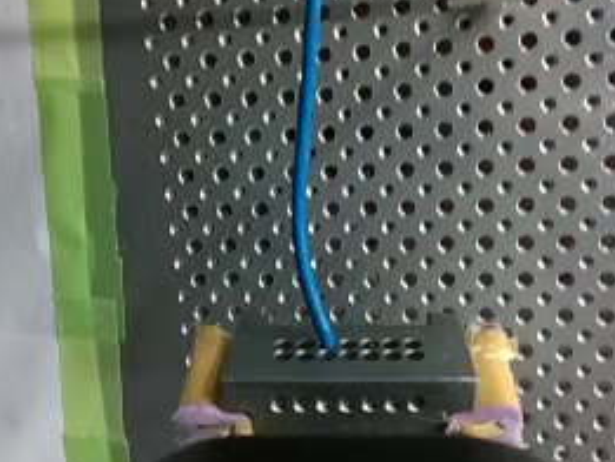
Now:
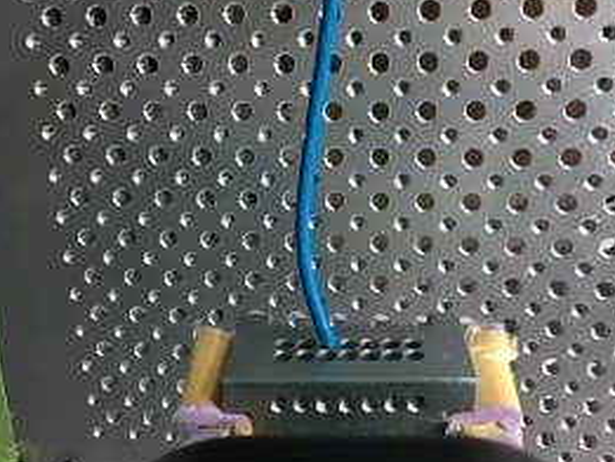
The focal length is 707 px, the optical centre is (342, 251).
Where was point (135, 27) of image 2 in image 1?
[258, 254]
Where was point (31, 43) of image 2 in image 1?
[177, 264]
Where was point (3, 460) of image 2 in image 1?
out of view
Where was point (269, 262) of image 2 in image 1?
hidden
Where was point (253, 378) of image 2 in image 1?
on the gripper
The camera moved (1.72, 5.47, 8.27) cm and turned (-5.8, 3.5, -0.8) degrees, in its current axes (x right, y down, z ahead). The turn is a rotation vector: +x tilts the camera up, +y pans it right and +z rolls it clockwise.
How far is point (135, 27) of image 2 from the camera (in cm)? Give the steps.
Match in image 1: (258, 254)
Lens distortion: small
Corrected for the turn = (258, 254) rotated by (5.8, -3.5, 0.8) degrees = (214, 180)
Disparity in y = 180 - 27 = 153 px
Pixels from centre = 180 - 251 = -71 px
Depth = (focal length * move down - pixels from centre * move ahead) / disparity = (707 * 5.47 - (-71) * 8.27) / 153 = (3867.29 - (-587.17)) / 153 = 4454.46 / 153 = 29.1 cm
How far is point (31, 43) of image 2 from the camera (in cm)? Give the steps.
Match in image 1: (177, 264)
Lens distortion: small
Corrected for the turn = (177, 264) rotated by (5.8, -3.5, 0.8) degrees = (130, 189)
Disparity in y = 189 - 43 = 146 px
Pixels from centre = 189 - 251 = -62 px
Depth = (focal length * move down - pixels from centre * move ahead) / disparity = (707 * 5.47 - (-62) * 8.27) / 146 = (3867.29 - (-512.74)) / 146 = 4380.03 / 146 = 30.0 cm
